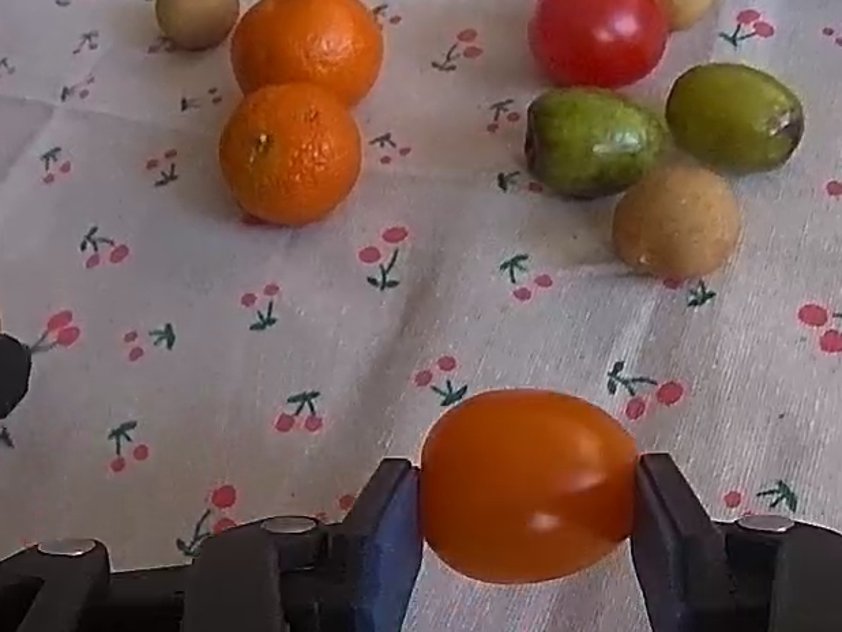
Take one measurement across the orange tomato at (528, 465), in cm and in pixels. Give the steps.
Actual span ≈ 2.8 cm
Endpoints: (528, 388), (528, 583)
Apparent span = 583 - 388 = 195 px
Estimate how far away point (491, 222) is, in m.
0.258
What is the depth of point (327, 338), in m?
0.242
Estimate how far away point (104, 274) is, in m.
0.261
